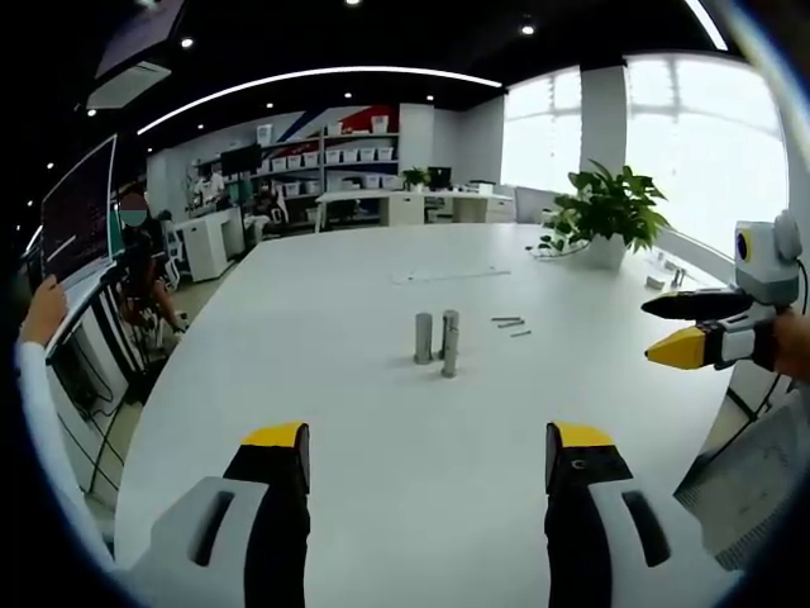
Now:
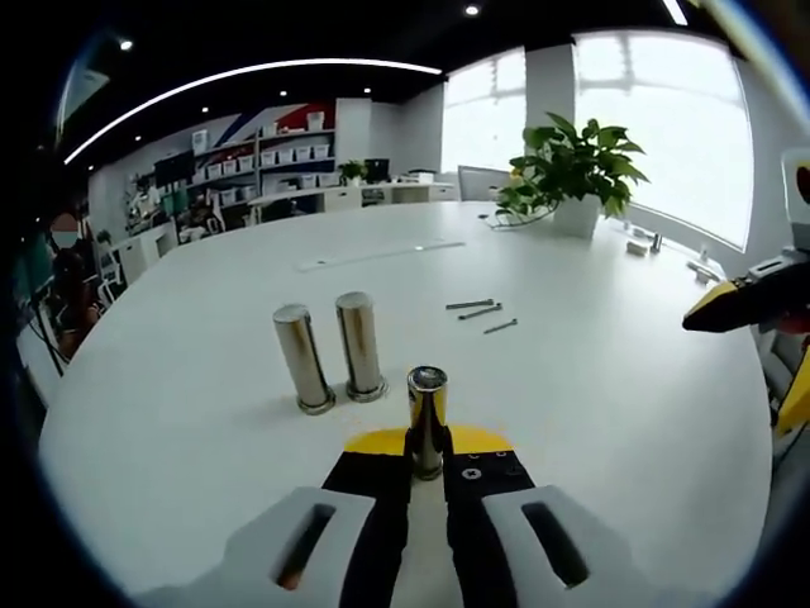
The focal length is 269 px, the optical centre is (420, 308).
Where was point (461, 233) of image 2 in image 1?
[509, 261]
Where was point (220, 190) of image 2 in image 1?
[284, 182]
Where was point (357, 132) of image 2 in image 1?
[420, 137]
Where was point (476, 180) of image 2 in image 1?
[531, 201]
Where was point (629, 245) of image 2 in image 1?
[648, 279]
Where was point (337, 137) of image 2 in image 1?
[400, 141]
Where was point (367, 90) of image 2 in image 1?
[430, 97]
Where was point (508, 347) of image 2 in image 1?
[521, 345]
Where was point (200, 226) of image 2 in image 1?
[264, 214]
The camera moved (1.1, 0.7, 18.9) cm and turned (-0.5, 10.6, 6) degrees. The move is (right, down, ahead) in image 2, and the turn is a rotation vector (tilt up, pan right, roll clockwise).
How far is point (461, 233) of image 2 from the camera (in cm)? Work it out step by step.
Same point in image 1: (509, 261)
Lens distortion: small
Corrected for the turn = (509, 261) rotated by (0.5, -10.6, -6) degrees = (451, 254)
Parallax in y = 254 - 233 = 21 px
Pixels from centre = 254 - 308 = -54 px
Depth = (focal length × move down - pixels from centre × move ahead) / parallax = (269 × 0.7 - (-54) × 18.9) / 21 = (188.3 - (-1020.6)) / 21 = 1208.9 / 21 = 57.6 cm
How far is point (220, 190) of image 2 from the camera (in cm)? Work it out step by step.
Same point in image 1: (284, 182)
Lens distortion: too large to triangulate
Depth ≈ 356.9 cm
